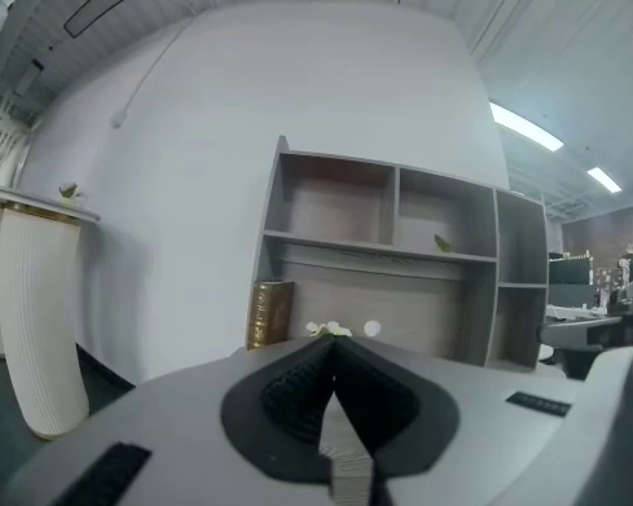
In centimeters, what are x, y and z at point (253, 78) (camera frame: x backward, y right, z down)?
(-66.0, -29.3, -76.2)

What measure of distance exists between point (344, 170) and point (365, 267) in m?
0.278

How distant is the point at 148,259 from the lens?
0.610m

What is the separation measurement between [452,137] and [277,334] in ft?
2.976

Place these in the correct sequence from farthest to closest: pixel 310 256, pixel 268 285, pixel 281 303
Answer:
pixel 310 256
pixel 281 303
pixel 268 285

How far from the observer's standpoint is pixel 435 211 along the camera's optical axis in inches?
21.84

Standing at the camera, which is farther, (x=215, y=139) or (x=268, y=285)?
(x=215, y=139)

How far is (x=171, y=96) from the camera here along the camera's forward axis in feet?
2.250

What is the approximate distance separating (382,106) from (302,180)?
44.9 cm

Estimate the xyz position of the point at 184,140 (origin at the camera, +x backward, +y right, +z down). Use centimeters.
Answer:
(-64.8, -54.6, -45.0)

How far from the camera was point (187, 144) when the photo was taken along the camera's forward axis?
64.4 centimetres

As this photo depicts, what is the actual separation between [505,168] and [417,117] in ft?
1.441

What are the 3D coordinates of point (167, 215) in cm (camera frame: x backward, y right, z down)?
(-62.0, -54.7, -13.1)

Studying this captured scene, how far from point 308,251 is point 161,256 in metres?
0.538

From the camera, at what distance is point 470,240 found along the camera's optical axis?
0.525 m

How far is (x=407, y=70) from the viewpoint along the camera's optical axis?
625 mm

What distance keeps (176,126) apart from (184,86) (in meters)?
0.288

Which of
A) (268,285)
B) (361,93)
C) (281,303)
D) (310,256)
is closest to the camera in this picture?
(268,285)

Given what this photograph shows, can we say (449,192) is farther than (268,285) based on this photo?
Yes

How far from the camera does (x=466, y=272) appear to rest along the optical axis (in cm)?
51.7

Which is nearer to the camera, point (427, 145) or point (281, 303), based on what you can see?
point (281, 303)

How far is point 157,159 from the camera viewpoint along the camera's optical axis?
0.649 meters

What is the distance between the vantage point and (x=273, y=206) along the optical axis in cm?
48.4
